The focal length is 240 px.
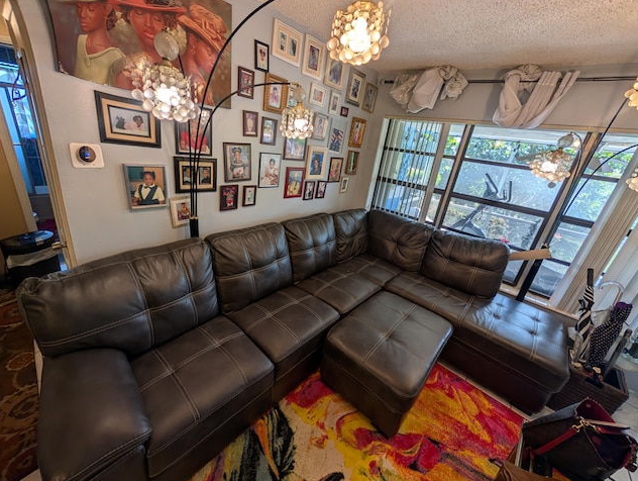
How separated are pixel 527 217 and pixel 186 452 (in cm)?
316

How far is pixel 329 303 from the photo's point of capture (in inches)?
71.9

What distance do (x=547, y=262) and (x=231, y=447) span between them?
3.08 metres

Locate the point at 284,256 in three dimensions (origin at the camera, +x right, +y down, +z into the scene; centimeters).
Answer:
(-28, 13, 194)

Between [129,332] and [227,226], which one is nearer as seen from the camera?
[129,332]

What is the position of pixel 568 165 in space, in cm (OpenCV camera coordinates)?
(192, -58, 184)

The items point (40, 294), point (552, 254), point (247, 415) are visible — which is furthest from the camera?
point (552, 254)

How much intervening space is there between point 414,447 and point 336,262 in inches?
59.2

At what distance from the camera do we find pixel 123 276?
1194 mm

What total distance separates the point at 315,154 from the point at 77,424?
2284 millimetres

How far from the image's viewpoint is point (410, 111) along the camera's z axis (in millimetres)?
2605

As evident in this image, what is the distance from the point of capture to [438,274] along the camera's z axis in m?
2.31

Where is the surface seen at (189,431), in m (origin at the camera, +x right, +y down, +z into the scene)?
(-0.52, 0.77, 0.98)

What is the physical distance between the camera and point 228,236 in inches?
65.4

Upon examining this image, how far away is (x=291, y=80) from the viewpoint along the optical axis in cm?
192

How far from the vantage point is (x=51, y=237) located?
2.22 metres

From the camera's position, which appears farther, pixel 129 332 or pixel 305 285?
pixel 305 285

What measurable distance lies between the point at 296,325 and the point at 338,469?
74 centimetres

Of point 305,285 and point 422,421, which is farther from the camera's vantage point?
point 305,285

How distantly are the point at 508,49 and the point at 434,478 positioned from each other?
2838 mm

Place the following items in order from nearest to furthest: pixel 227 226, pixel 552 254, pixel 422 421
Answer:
pixel 422 421 < pixel 227 226 < pixel 552 254

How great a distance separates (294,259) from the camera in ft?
6.69

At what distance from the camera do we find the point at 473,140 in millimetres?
2536
